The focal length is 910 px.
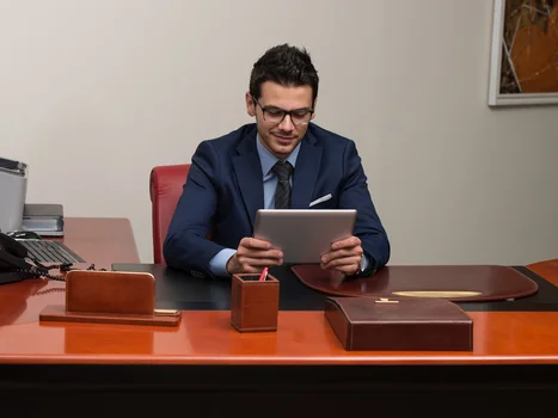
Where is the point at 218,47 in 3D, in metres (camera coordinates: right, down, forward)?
(-0.27, -0.71, 3.98)

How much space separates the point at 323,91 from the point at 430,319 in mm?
2534

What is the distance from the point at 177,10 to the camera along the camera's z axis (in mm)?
3899

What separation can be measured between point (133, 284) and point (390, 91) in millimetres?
2638

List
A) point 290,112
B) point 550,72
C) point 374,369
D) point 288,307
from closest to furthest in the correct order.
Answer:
point 374,369 < point 288,307 < point 290,112 < point 550,72

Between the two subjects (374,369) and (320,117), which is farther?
(320,117)

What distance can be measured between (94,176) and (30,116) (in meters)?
0.37

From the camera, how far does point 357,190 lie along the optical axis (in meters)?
2.97

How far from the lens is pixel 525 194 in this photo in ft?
15.2

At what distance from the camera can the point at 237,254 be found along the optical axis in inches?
93.6

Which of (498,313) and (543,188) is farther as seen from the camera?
(543,188)

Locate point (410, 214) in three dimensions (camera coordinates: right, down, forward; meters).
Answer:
(0.63, 0.03, 4.42)

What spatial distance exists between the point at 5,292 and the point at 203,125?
196 centimetres

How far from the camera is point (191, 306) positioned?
2073 mm

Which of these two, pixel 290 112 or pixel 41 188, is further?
pixel 41 188

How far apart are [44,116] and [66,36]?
344mm

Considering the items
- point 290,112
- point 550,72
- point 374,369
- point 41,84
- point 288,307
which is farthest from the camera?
point 550,72

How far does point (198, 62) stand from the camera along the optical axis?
13.0 feet

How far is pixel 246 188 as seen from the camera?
286 centimetres

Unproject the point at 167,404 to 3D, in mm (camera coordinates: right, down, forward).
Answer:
(-213, 375, 1740)

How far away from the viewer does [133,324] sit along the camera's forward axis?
1862 millimetres

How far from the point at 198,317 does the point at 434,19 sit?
276 cm

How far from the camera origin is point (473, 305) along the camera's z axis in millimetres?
2148
